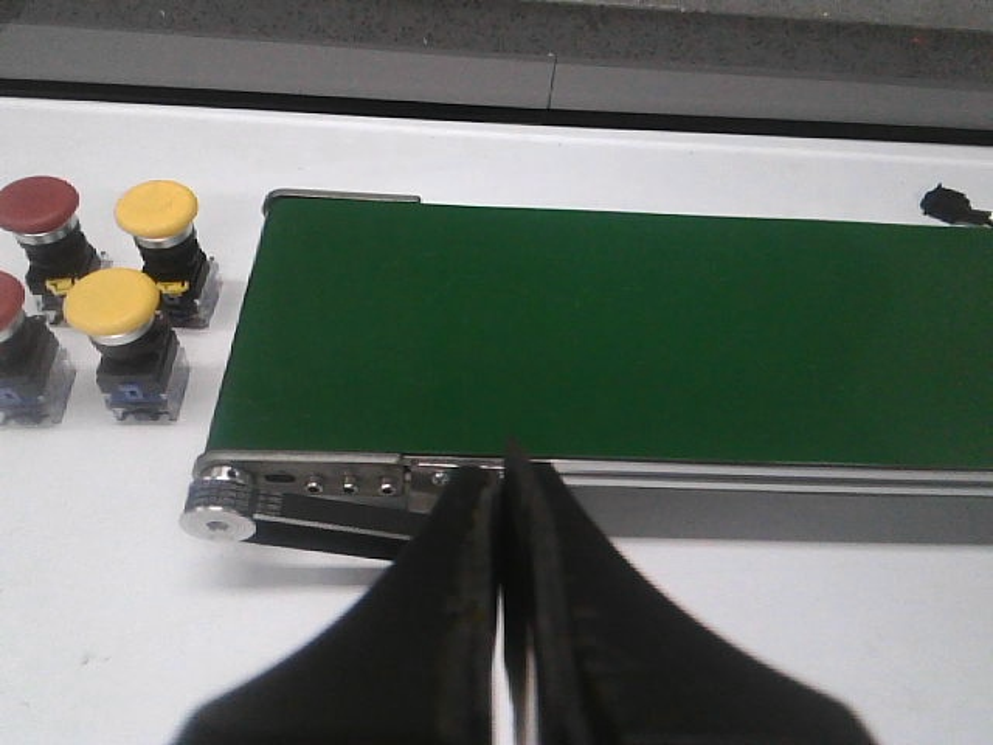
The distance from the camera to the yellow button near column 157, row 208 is 0.38 metres.
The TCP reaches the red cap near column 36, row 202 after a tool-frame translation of 0.22 metres left, 0.00 metres up and 0.28 metres forward.
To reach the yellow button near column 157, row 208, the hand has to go left.
